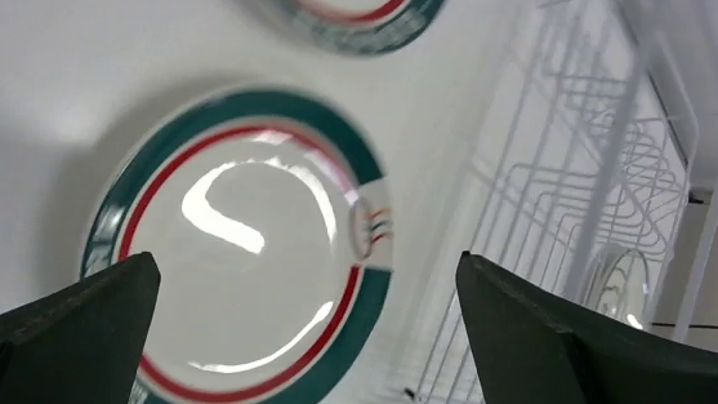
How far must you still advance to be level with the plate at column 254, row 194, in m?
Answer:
~0.106 m
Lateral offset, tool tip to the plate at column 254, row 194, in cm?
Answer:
3.4 cm left
